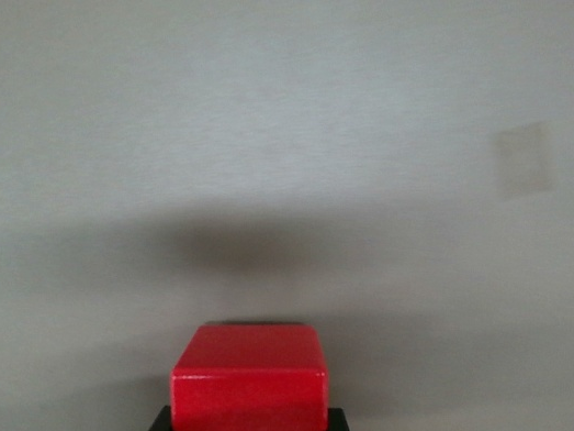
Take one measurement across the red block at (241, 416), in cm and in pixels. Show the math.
Physical size ≈ 5.0 cm
Edges: (172, 416), (326, 416)
Apparent size = 326 - 172 = 154 px
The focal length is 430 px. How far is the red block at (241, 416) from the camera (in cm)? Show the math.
Distance = focal length × physical size / apparent size = 430 × 5.0 / 154 = 14.0 cm
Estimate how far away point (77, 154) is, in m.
0.171
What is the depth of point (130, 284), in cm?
18.1
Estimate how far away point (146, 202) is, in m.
0.175
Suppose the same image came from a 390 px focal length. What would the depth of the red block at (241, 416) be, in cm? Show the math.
Distance = focal length × physical size / apparent size = 390 × 5.0 / 154 = 12.7 cm
